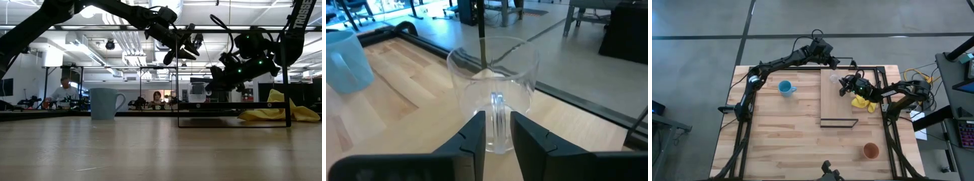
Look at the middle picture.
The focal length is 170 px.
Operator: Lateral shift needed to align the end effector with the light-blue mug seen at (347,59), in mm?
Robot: 257 mm left, roughly.
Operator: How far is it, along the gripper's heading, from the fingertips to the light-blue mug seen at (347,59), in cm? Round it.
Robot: Roughly 19 cm.
